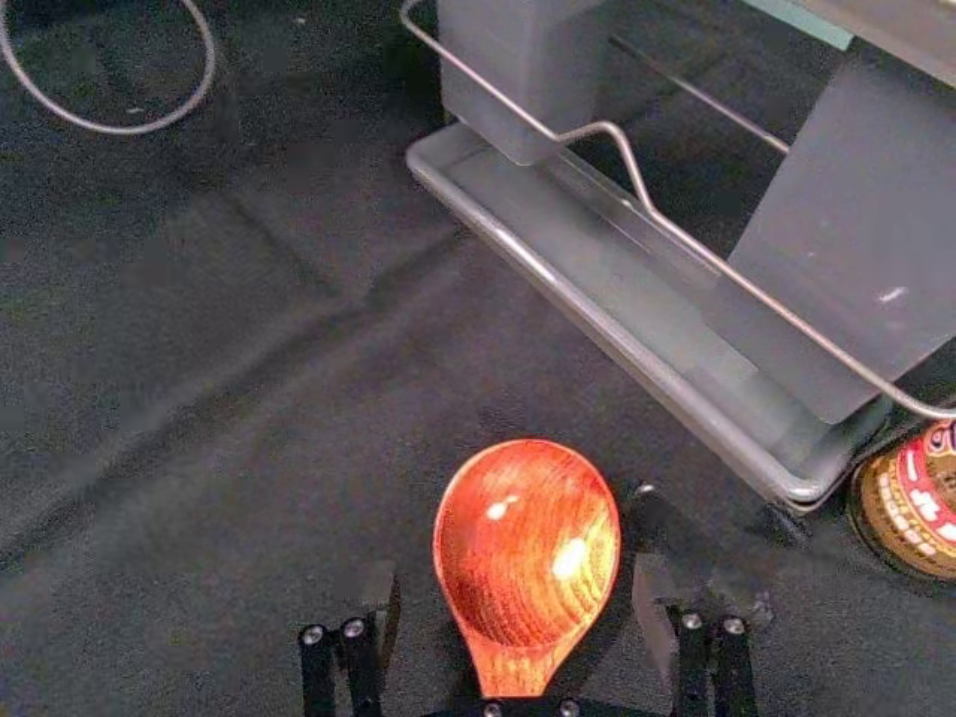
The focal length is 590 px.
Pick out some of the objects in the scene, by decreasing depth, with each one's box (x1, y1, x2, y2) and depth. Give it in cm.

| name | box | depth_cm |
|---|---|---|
| white ring | [0, 0, 217, 136] | 28.8 |
| gray dish rack | [400, 0, 956, 514] | 26.5 |

